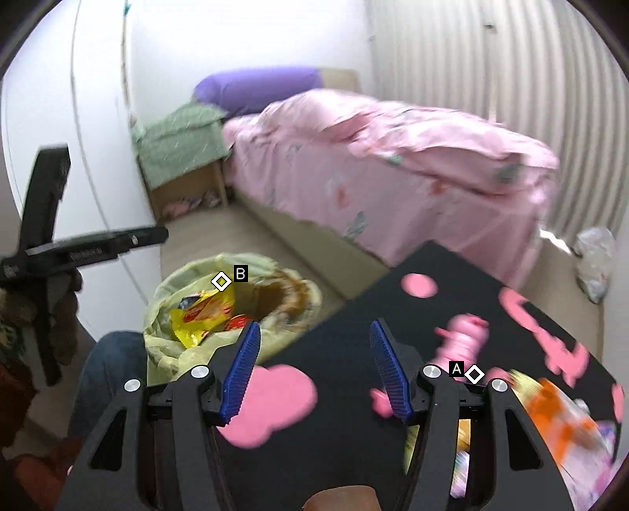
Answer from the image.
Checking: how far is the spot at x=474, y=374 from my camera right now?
19.2 centimetres
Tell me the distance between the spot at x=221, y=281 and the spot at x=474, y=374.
36.1 centimetres
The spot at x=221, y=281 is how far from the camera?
35.6 centimetres
